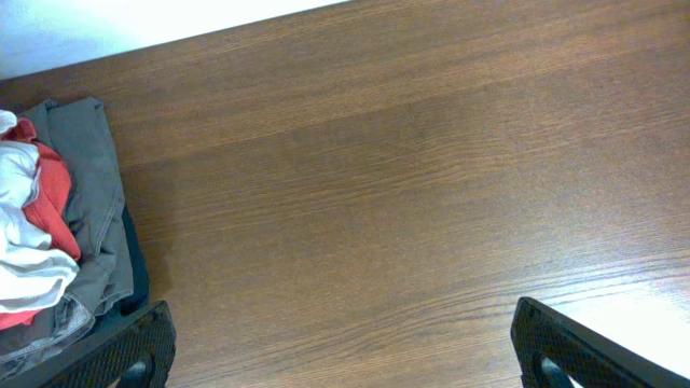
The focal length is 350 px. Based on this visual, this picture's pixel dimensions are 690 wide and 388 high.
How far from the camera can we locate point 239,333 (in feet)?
1.317

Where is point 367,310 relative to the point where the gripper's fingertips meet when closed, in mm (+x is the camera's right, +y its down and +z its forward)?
(25, 99, 306)

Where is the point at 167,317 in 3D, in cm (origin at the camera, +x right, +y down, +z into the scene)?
(-4.8, 3.3, 9.3)

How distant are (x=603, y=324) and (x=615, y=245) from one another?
0.092 meters

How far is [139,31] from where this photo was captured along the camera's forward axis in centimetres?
41.5

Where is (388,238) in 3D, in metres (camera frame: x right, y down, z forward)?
(0.050, 0.051, 0.410)

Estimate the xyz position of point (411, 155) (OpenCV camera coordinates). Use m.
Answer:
(0.078, -0.047, 0.420)

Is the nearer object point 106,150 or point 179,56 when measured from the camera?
point 106,150

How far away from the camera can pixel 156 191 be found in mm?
422

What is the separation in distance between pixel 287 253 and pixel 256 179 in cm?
9.7

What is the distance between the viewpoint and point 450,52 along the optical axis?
433 millimetres

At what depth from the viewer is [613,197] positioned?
40.9 centimetres

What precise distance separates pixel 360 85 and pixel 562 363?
0.396m

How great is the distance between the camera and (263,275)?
408 mm

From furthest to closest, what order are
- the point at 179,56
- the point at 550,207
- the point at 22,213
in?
the point at 179,56
the point at 550,207
the point at 22,213

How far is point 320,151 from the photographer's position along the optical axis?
16.65 inches

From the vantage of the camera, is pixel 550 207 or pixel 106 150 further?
pixel 550 207

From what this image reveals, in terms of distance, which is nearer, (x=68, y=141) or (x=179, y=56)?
(x=68, y=141)

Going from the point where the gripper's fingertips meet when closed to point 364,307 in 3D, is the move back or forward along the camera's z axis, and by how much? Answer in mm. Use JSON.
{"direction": "forward", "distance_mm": 306}

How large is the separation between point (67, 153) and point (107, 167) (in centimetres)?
4.9

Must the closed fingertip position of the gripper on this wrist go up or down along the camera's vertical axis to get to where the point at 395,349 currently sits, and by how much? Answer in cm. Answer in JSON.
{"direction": "down", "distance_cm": 14.2}

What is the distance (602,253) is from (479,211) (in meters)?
0.149

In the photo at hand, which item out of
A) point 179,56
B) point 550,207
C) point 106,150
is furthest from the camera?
point 179,56

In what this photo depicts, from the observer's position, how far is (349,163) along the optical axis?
421 millimetres

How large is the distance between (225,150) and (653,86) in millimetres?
528

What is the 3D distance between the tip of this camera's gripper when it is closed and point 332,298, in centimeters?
32.0

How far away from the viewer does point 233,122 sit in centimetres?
42.9
